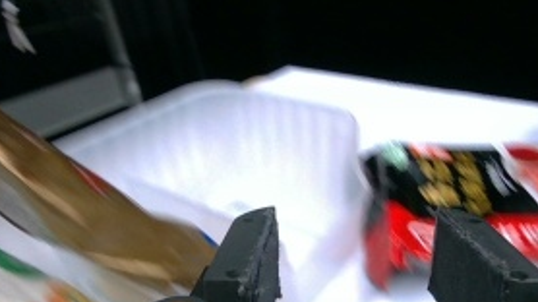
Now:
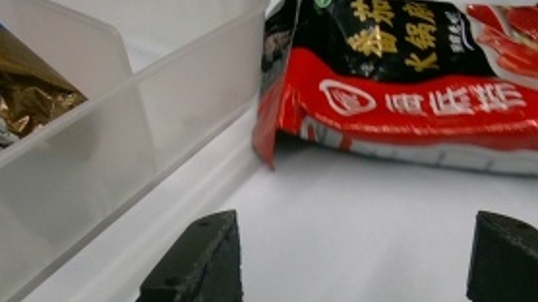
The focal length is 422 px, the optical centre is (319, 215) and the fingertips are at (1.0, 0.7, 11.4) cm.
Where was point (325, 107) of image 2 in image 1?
[416, 244]
